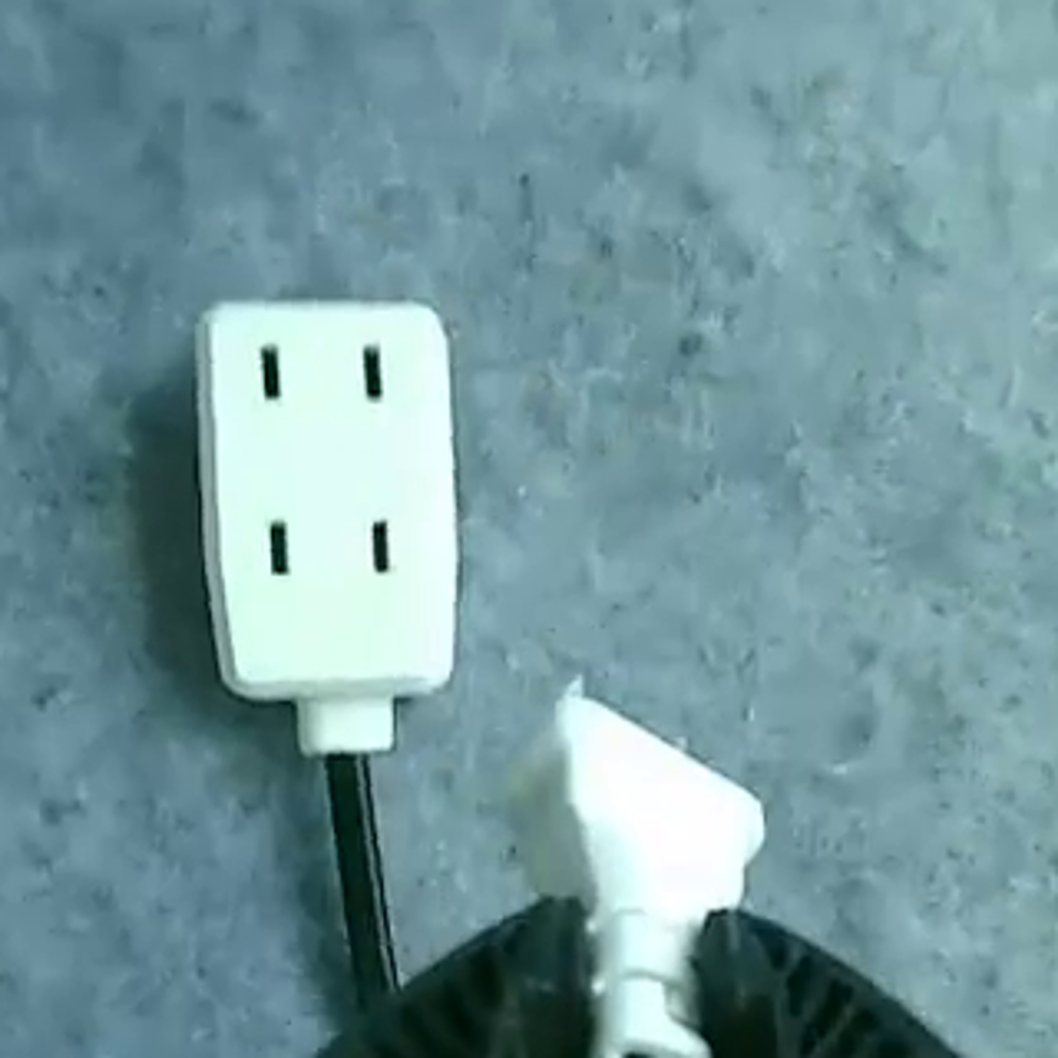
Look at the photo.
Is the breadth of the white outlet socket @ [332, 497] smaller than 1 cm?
No
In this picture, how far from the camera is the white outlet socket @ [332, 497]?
~179 mm
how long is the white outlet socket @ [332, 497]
~48 mm
